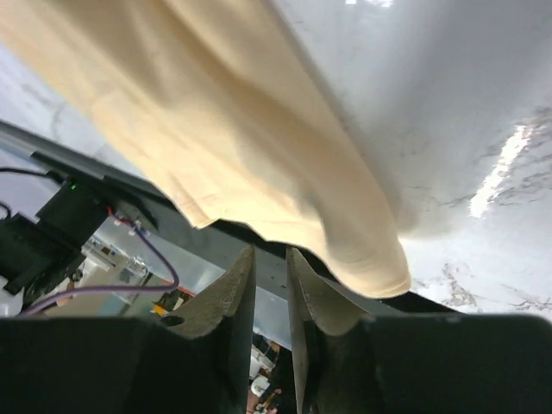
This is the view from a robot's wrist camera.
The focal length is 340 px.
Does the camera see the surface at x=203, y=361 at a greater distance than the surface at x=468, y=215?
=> No.
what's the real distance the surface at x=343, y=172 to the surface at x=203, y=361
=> 87 mm.
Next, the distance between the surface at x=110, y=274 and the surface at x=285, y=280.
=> 1199 mm.
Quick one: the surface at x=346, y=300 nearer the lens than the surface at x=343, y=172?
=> Yes.
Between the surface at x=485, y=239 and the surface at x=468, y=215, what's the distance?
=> 16 mm.
